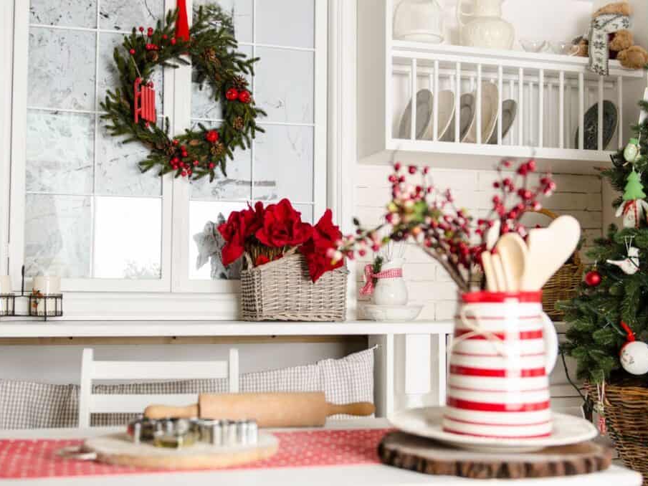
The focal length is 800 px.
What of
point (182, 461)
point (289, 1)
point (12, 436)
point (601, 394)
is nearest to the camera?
point (182, 461)

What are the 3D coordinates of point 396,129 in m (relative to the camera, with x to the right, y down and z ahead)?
(0.27, -0.43, 3.02)

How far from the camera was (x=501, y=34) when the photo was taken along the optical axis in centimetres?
297

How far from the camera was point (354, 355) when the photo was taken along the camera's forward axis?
107 inches

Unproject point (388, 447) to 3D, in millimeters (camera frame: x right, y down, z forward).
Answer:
(98, 314, 1235)

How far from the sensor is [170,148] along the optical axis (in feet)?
9.04

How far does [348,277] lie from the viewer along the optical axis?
2941 mm

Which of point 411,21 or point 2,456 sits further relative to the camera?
point 411,21

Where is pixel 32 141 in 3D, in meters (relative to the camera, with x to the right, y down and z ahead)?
(-1.00, -0.35, 2.74)

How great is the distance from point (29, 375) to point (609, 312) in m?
1.88

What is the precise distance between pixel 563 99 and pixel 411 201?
196cm

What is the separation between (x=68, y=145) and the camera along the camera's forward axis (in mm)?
2764

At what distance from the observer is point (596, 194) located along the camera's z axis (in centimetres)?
327

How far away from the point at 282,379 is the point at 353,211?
0.72 m

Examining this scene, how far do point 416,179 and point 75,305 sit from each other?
1.36m

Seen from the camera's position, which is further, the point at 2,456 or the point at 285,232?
the point at 285,232

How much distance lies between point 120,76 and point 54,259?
668 mm

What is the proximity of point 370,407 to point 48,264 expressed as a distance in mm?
1604

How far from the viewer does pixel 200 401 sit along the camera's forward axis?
142cm

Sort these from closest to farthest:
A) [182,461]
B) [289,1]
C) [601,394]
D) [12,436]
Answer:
[182,461], [12,436], [601,394], [289,1]

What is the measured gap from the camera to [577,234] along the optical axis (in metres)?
1.22

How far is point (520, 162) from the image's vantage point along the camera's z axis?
2983mm

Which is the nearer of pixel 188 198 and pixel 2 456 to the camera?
pixel 2 456
